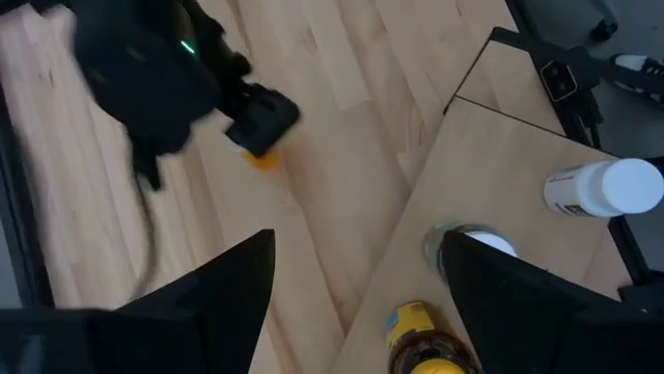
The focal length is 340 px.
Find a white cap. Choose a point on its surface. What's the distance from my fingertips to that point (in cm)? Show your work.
Where the fingertips would meet: at (365, 248), depth: about 11.0 cm
White cap: at (633, 181), depth: about 25.9 cm
Forward = object depth - fingertip depth = 25.9 - 11.0 = 14.9 cm
Right of the fingertips: about 22.3 cm
Down from the fingertips: about -2.6 cm
Straight-line distance = sqrt(forward^2 + right^2 + down^2) = sqrt(14.9^2 + 22.3^2 + (-2.6)^2) = 26.9 cm
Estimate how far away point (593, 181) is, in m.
0.276
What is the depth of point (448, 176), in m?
0.372
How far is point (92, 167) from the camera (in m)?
0.485
